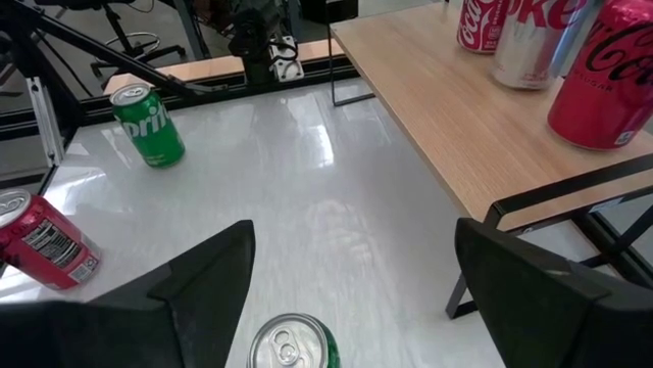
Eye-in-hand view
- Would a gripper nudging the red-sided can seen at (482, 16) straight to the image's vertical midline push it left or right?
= left
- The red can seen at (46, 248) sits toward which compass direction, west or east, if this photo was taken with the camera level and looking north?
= west
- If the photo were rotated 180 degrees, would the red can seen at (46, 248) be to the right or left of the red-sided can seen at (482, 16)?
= right
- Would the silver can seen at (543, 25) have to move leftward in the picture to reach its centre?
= yes
